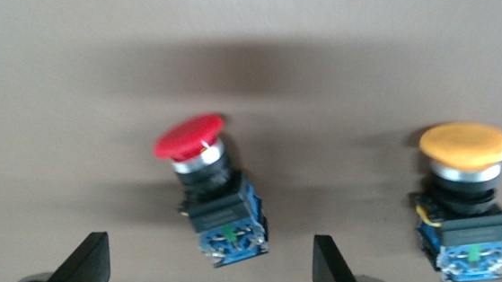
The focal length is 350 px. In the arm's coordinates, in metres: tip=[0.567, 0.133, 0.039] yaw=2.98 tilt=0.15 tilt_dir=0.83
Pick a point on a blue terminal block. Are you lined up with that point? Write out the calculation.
Blue terminal block: at (222, 207)
Where the gripper would land: (219, 222)
Gap right in the image ≈ 0.002 m
Gap up in the image ≈ 0.008 m
Image right, in the arm's axes = (cos(yaw), sin(yaw)) = (cos(2.98), sin(2.98)) = (-0.987, 0.161)
Image up, in the arm's axes = (-sin(yaw), cos(yaw)) = (-0.161, -0.987)
Move = gap right × image right + gap up × image up = 0.002 × (-0.987, 0.161) + 0.008 × (-0.161, -0.987) = (-0.003, -0.008) m
Goal = tip + move = (0.567, 0.133) + (-0.003, -0.008) = (0.564, 0.125) m
Length of the move = √((-0.003)² + (-0.008)²) = 0.009 m
Lined up (within 0.02 m)? 0.009 < 0.02, so yes
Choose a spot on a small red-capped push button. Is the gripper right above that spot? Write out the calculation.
Small red-capped push button: at (180, 145)
Where the gripper would land: (219, 222)
Gap right in the image ≈ -0.018 m
Gap up in the image ≈ 0.044 m
Image right, in the arm's axes = (cos(yaw), sin(yaw)) = (cos(2.98), sin(2.98)) = (-0.987, 0.161)
Image up, in the arm's axes = (-sin(yaw), cos(yaw)) = (-0.161, -0.987)
Move = gap right × image right + gap up × image up = -0.018 × (-0.987, 0.161) + 0.044 × (-0.161, -0.987) = (0.011, -0.046) m
Goal = tip + move = (0.567, 0.133) + (0.011, -0.046) = (0.578, 0.087) m
Length of the move = √(0.011² + (-0.046)²) = 0.047 m
Lined up (within 0.02 m)? 0.047 ≥ 0.02, so no
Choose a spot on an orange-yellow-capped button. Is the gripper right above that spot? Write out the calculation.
Orange-yellow-capped button: at (463, 146)
Where the gripper would land: (219, 222)
Gap right in the image ≈ 0.120 m
Gap up in the image ≈ 0.043 m
Image right, in the arm's axes = (cos(yaw), sin(yaw)) = (cos(2.98), sin(2.98)) = (-0.987, 0.161)
Image up, in the arm's axes = (-sin(yaw), cos(yaw)) = (-0.161, -0.987)
Move = gap right × image right + gap up × image up = 0.120 × (-0.987, 0.161) + 0.043 × (-0.161, -0.987) = (-0.125, -0.023) m
Goal = tip + move = (0.567, 0.133) + (-0.125, -0.023) = (0.442, 0.110) m
Length of the move = √((-0.125)² + (-0.023)²) = 0.127 m
Lined up (within 0.02 m)? 0.127 ≥ 0.02, so no
